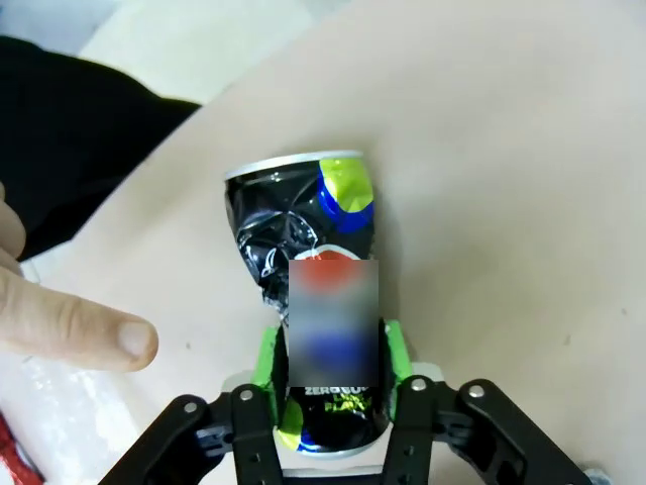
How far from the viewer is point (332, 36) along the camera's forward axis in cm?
14.5

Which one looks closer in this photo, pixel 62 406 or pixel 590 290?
pixel 590 290

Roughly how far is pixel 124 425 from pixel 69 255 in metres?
0.13

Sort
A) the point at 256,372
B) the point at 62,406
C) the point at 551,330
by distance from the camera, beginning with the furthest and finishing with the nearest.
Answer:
1. the point at 62,406
2. the point at 551,330
3. the point at 256,372

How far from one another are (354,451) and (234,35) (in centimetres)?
125.4

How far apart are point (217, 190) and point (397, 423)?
0.13 m

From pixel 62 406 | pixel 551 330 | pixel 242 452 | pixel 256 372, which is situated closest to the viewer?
pixel 242 452

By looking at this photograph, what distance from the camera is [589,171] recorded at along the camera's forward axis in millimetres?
127

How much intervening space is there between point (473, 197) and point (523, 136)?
0.04 m

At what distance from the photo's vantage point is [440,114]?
140 mm

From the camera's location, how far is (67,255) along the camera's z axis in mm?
211

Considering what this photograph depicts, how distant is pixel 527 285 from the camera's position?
0.470ft

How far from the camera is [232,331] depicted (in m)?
0.18

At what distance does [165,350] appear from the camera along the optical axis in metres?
0.20

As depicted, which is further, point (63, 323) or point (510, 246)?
point (510, 246)

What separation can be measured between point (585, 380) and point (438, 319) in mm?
87

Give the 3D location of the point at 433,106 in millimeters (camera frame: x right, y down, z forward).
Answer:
(48, -61, 140)

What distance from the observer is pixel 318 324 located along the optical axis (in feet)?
0.42

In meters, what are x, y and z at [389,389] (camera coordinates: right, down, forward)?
(0.024, 0.047, 0.121)

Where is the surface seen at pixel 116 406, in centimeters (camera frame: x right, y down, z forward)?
(-14.9, 11.2, 22.7)

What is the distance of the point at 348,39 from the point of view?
143mm

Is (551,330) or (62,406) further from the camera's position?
(62,406)

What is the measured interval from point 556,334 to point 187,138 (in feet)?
0.66
